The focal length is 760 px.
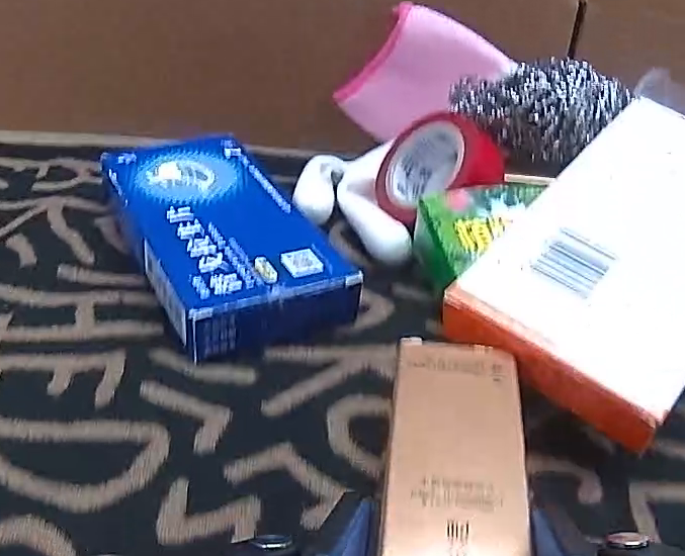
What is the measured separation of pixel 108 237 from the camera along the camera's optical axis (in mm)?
263

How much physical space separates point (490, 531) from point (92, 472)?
0.321 feet

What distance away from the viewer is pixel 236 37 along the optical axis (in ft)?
1.076

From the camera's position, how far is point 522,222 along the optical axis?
20.9 cm

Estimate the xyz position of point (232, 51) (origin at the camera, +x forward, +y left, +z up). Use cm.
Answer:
(33.0, 5.2, 10.3)

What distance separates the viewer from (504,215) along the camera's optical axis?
0.242 m

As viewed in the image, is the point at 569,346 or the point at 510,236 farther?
the point at 510,236

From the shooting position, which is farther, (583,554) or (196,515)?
(196,515)

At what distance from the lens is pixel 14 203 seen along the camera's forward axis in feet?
0.916

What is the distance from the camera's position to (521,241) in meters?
0.204

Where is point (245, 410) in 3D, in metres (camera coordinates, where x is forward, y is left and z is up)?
(0.197, 0.026, -0.035)

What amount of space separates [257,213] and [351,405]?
79 mm

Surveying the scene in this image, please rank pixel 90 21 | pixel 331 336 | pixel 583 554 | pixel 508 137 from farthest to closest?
1. pixel 90 21
2. pixel 508 137
3. pixel 331 336
4. pixel 583 554

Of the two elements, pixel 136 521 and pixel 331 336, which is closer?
pixel 136 521

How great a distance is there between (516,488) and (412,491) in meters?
0.020

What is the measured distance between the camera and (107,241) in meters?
0.260

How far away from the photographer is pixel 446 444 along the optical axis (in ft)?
0.468

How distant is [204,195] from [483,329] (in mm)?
114

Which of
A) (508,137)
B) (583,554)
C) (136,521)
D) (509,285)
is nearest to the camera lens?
(583,554)

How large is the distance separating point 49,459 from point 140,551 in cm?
3.7

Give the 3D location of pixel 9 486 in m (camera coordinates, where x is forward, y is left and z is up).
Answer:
(0.164, 0.081, -0.048)

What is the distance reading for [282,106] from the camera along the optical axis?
34.4cm

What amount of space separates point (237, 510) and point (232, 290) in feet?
0.221
